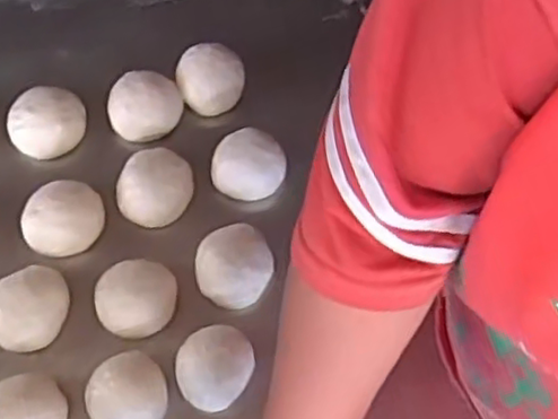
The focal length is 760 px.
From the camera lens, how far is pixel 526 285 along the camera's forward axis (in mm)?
321

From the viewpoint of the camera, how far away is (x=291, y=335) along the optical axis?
468 millimetres

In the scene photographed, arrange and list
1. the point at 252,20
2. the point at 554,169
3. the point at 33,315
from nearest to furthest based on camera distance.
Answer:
1. the point at 554,169
2. the point at 33,315
3. the point at 252,20

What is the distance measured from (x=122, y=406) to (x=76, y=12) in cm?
42.3

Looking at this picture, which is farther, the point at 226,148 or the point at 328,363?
the point at 226,148

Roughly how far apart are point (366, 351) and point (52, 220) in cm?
34.4

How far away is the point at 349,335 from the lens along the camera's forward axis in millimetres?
468

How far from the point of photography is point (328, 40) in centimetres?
79.8

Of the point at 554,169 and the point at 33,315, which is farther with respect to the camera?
the point at 33,315

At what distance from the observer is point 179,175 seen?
2.314 ft

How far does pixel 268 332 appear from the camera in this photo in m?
0.702

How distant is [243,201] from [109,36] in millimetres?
230

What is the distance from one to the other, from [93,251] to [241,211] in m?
0.145

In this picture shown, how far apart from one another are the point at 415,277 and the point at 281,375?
11.1cm

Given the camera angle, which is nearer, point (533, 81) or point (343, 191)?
point (533, 81)

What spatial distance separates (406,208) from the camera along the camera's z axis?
0.377 meters

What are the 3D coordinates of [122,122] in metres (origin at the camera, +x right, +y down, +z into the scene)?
(-0.155, -0.086, 0.743)

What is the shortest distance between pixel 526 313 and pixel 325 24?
1.770 ft

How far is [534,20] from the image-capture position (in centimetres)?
26.6

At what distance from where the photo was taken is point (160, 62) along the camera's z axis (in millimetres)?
770

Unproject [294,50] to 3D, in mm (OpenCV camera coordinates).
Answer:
(16, -168, 787)

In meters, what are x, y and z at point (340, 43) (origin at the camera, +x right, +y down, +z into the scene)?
(0.066, -0.178, 0.799)

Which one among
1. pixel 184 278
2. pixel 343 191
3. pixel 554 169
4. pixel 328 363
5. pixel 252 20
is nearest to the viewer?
pixel 554 169
